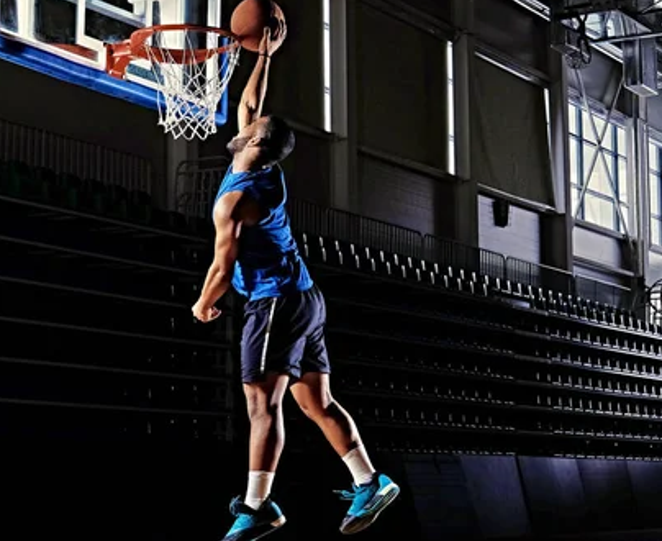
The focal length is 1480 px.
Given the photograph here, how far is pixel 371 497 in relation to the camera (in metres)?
5.97

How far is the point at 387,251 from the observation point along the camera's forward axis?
19.3 m

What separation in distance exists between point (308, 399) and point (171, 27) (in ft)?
11.1

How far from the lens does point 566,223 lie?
1005 inches

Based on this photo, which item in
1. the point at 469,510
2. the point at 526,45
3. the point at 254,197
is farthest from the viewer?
the point at 526,45

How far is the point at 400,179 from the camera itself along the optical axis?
2119 centimetres

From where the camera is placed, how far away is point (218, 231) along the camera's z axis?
5.73 m

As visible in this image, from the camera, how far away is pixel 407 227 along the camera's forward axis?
21159mm

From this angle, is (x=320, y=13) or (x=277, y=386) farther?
(x=320, y=13)

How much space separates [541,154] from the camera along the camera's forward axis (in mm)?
25146

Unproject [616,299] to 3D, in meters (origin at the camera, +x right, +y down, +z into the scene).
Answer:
(5.35, 0.53, 27.82)

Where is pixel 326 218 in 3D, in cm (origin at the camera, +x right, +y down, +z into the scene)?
(-5, -65, 1874)

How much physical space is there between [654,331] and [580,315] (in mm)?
3333

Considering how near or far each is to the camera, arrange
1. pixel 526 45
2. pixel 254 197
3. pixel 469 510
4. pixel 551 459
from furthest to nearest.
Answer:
pixel 526 45, pixel 551 459, pixel 469 510, pixel 254 197

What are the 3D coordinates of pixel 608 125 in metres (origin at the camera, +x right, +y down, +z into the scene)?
(5.31, -2.77, 28.34)

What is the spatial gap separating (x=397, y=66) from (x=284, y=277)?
617 inches

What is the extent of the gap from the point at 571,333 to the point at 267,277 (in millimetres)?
17986

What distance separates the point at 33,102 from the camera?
1481cm

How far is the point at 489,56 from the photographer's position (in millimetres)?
23686

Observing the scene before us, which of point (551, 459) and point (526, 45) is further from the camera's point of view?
point (526, 45)

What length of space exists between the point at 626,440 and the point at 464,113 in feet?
19.8

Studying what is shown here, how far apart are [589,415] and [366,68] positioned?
6.71m
